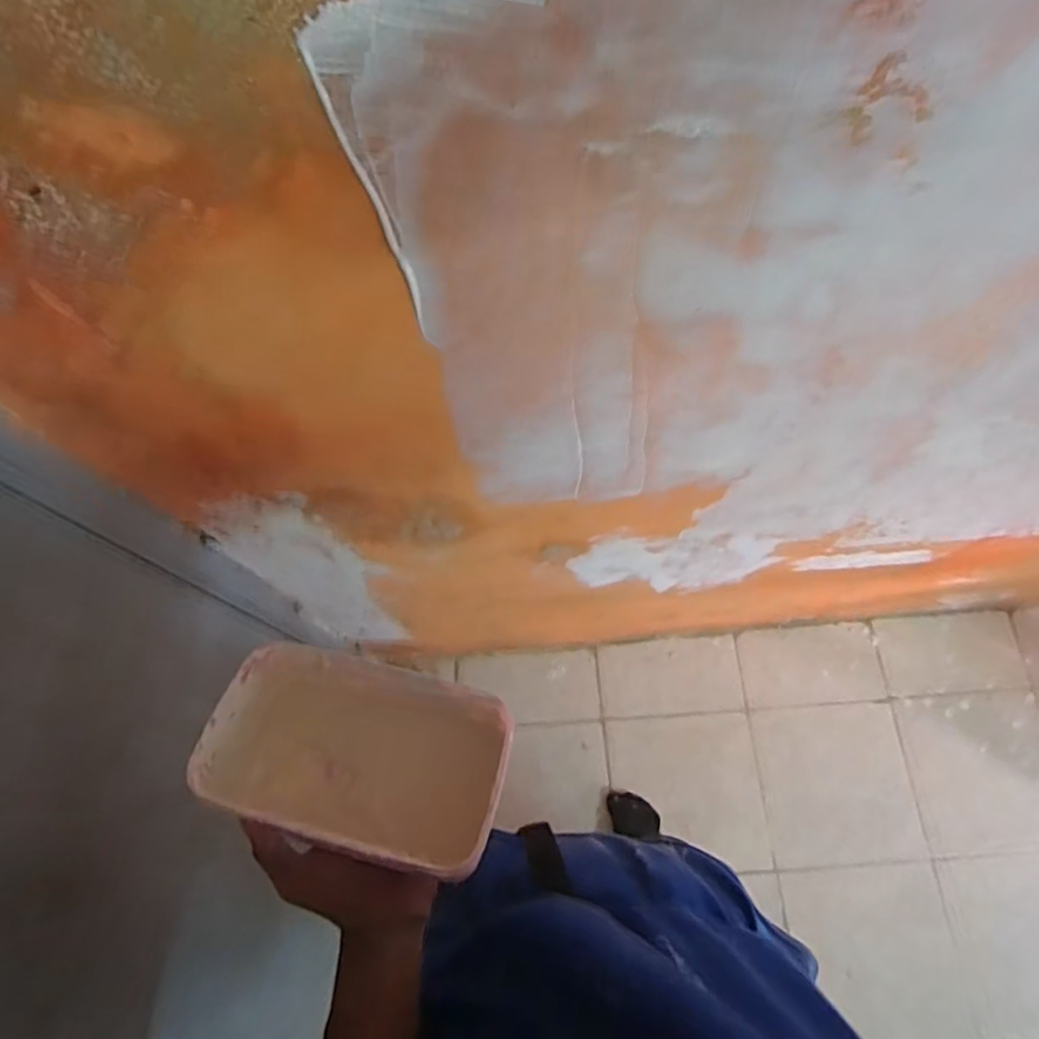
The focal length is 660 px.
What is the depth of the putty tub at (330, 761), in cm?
43.5
